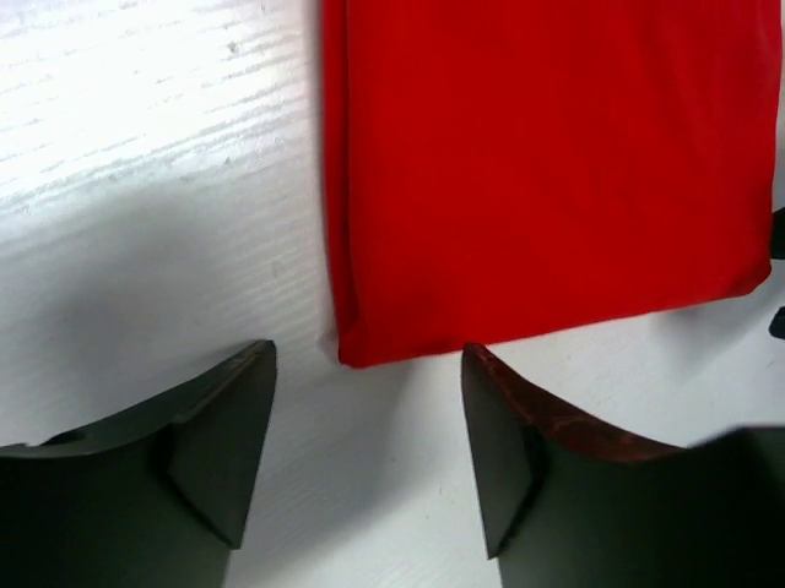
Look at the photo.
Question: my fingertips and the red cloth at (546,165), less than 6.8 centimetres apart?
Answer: No.

